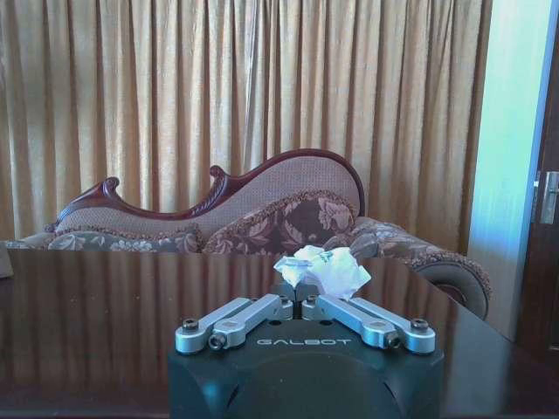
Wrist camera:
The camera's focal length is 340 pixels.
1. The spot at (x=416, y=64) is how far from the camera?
233 centimeters.
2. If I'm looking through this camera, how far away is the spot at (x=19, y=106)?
221 centimeters.
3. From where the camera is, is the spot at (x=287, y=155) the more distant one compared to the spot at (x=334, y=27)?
Nope.
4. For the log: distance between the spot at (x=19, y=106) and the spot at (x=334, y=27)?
214 centimeters.
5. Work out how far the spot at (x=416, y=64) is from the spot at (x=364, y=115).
50 centimeters.
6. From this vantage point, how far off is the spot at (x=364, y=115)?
234 centimeters.
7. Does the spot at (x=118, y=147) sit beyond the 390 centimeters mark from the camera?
Nope.
